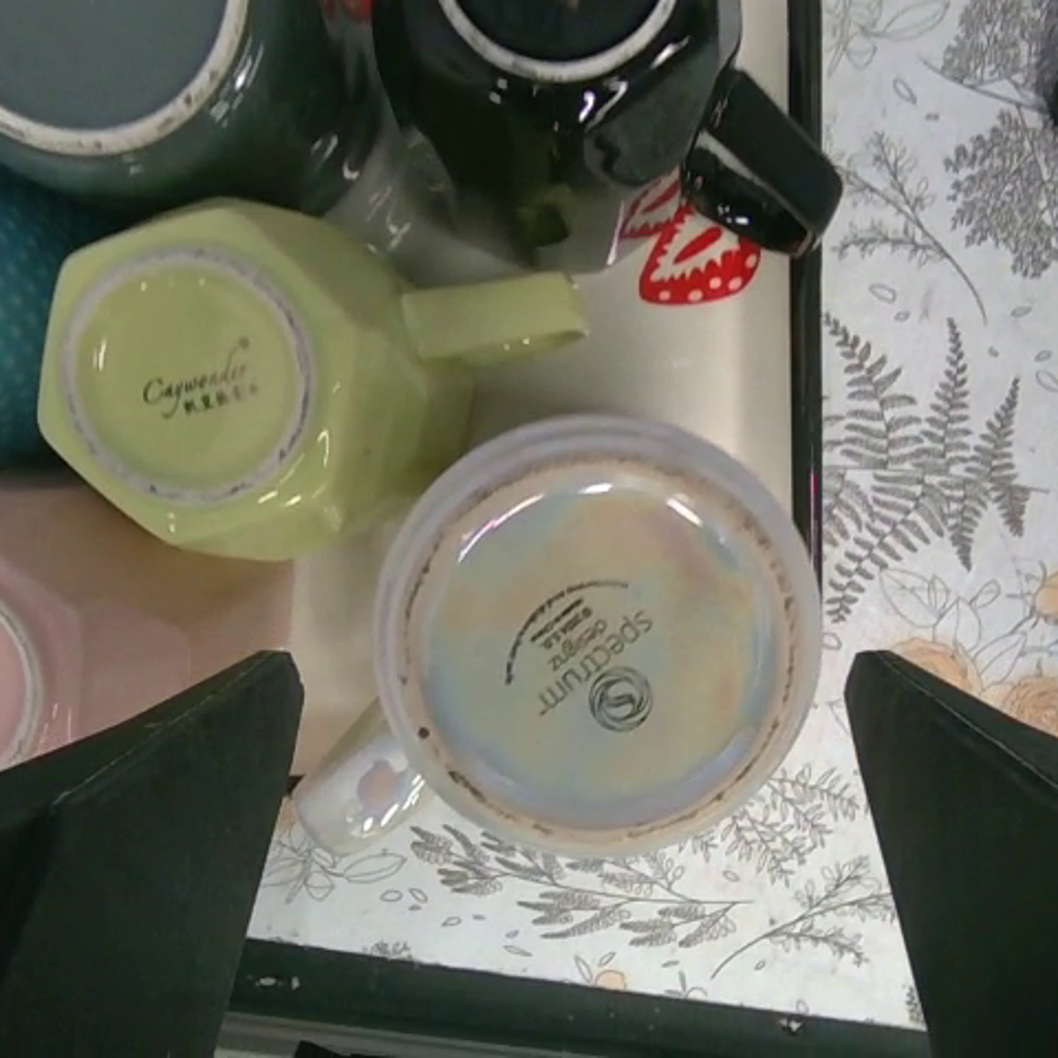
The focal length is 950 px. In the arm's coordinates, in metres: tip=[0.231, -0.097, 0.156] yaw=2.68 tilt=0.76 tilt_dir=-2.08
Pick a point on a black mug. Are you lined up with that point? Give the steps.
Black mug: at (571, 100)
Going straight down, the gripper lands at: (573, 622)
Offset right in the picture ≈ 0.000 m
Offset up in the picture ≈ 0.095 m
Picture right, in the arm's axes = (cos(yaw), sin(yaw)) = (cos(2.68), sin(2.68)) = (-0.895, 0.445)
Picture up, in the arm's axes = (-sin(yaw), cos(yaw)) = (-0.445, -0.895)
Move = offset right × picture right + offset up × picture up = 0.000 × (-0.895, 0.445) + 0.095 × (-0.445, -0.895) = (-0.042, -0.085) m
Target = tip + move = (0.231, -0.097) + (-0.042, -0.085) = (0.189, -0.182) m
Distance to move = √((-0.042)² + (-0.085)²) = 0.095 m
Lined up (within 0.02 m)? 0.095 ≥ 0.02, so no
